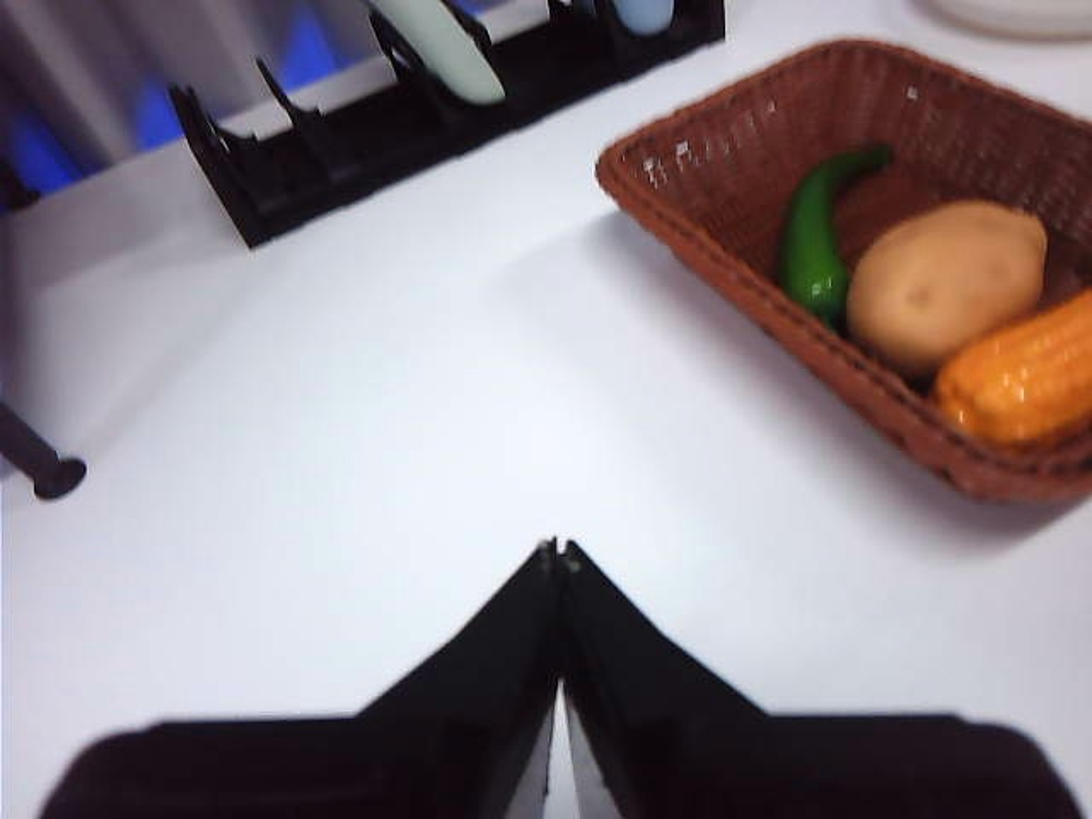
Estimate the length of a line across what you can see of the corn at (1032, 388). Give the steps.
True size ≈ 4.5 cm
Edge pixels: (1005, 329), (1055, 439)
Size in the image = √((1055 - 1005)² + (439 - 329)²) = 121 px
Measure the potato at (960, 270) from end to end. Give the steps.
True size ≈ 8.7 cm
Edge pixels: (854, 337), (1038, 221)
Size in the image = √((1038 - 854)² + (337 - 221)²) = 218 px
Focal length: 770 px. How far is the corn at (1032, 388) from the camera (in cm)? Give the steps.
Distance = focal length · true size / size in the image = 770 · 4.5 / 121 = 28.6 cm
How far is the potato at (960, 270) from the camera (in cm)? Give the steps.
Distance = focal length · true size / size in the image = 770 · 8.7 / 218 = 30.7 cm
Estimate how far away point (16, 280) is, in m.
0.582
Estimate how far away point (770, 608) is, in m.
0.307
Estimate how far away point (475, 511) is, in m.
0.365
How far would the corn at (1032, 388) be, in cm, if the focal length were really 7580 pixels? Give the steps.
Distance = focal length · true size / size in the image = 7580 · 4.5 / 121 = 281.9 cm
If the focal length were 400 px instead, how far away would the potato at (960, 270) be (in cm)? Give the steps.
Distance = focal length · true size / size in the image = 400 · 8.7 / 218 = 16.0 cm
